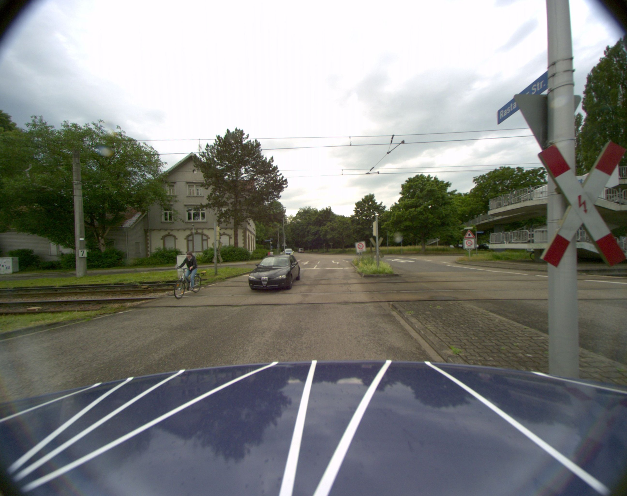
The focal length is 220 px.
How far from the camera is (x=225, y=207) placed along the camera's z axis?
31.4 metres

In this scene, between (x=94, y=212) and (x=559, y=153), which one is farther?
(x=94, y=212)

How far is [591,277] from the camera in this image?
9.02 meters

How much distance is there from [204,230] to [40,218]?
14.5 meters

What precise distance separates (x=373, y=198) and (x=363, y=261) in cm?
3323

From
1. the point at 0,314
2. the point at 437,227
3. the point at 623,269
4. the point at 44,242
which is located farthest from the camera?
the point at 437,227

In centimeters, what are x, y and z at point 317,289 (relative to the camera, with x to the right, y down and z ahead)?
(14, 173, 991)

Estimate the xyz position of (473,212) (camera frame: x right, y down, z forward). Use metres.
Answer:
(33.11, -7.95, 46.04)

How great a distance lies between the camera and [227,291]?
9.60 meters

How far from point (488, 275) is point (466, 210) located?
149 ft

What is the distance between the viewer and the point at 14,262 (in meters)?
21.1

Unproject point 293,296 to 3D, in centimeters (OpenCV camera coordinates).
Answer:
(-81, 176, 855)

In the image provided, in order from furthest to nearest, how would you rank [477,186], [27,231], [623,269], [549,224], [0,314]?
[477,186], [27,231], [549,224], [623,269], [0,314]

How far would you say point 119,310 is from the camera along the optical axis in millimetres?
6879

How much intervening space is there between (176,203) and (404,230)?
35.2 metres

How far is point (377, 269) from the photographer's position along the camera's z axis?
12297mm

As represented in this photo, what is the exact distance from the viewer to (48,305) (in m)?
8.39

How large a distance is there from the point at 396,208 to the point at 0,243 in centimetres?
5290

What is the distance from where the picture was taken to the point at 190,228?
30.5 meters

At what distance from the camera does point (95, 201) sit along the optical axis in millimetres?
19910

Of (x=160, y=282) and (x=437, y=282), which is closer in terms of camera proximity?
(x=437, y=282)

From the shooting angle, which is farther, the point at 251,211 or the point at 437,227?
the point at 437,227

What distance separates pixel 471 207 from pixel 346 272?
46.8m
